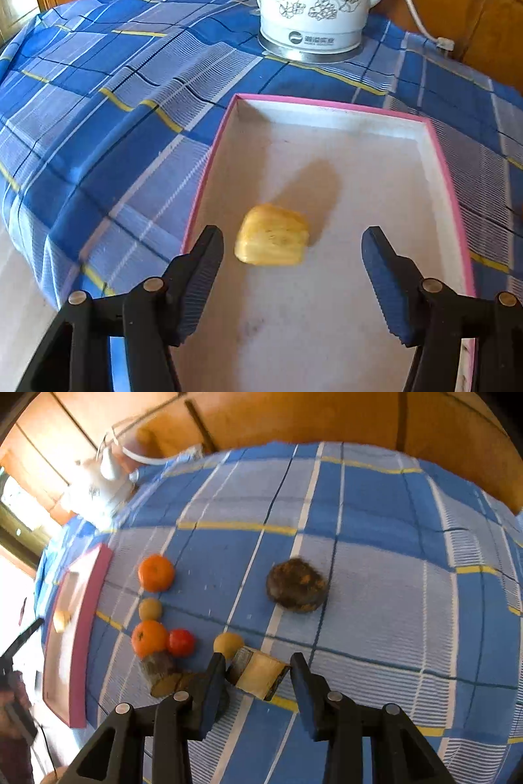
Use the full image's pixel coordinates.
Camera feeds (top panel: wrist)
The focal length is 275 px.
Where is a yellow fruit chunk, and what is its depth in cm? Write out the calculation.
Location: (272, 234)
Edge pixels: (239, 227), (306, 248)
Size in pixels = √((306 - 239)² + (248 - 227)²) = 70 px
Physical size ≈ 4.3 cm
Depth = focal length × physical size / size in pixels = 275 × 4.3 / 70 = 16.9 cm
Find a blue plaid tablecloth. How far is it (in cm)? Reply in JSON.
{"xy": [115, 97], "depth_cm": 26.3}
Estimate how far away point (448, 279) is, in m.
0.164
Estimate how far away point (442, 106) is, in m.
0.305
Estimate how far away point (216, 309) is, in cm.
15.1
